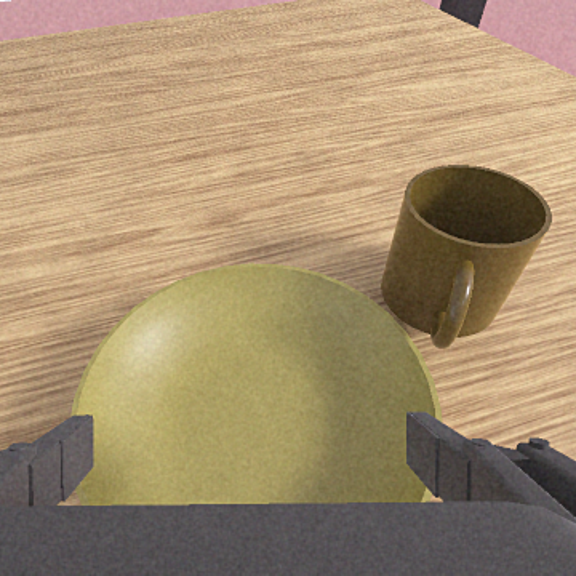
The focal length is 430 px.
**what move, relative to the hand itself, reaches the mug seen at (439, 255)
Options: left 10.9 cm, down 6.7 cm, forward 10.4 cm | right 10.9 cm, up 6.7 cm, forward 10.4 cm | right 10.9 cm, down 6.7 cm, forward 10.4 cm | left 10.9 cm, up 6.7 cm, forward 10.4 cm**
right 10.9 cm, up 6.7 cm, forward 10.4 cm

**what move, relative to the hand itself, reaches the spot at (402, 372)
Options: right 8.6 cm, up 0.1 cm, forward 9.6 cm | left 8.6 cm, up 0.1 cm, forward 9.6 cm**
right 8.6 cm, up 0.1 cm, forward 9.6 cm

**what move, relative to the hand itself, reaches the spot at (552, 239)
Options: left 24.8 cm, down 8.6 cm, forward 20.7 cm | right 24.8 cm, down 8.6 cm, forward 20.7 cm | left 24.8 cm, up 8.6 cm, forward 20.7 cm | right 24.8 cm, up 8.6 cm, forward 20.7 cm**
right 24.8 cm, up 8.6 cm, forward 20.7 cm

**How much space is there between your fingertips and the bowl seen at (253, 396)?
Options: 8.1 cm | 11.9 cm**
11.9 cm

